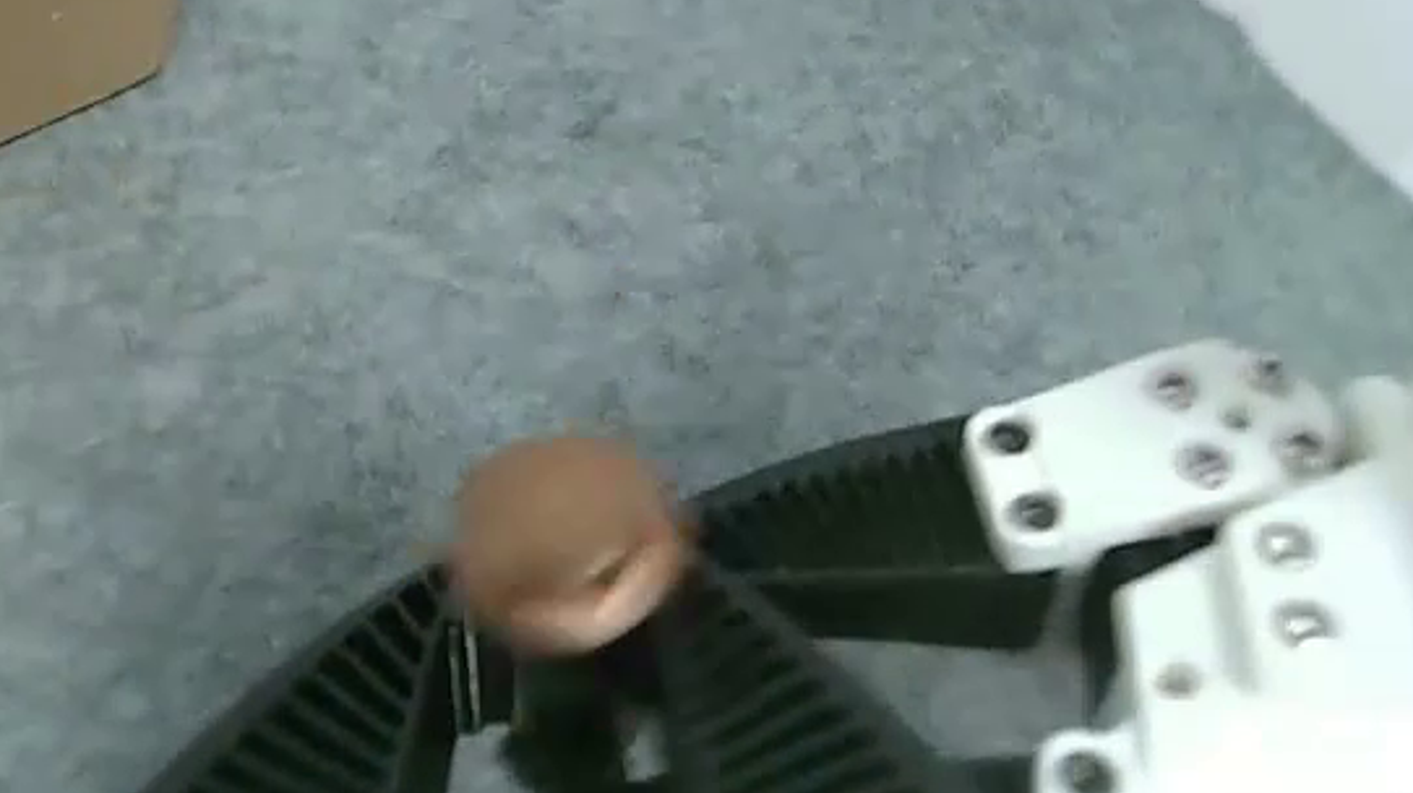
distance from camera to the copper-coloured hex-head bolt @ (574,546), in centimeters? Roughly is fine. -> 12 centimeters
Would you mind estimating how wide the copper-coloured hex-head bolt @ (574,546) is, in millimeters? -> 24 millimeters
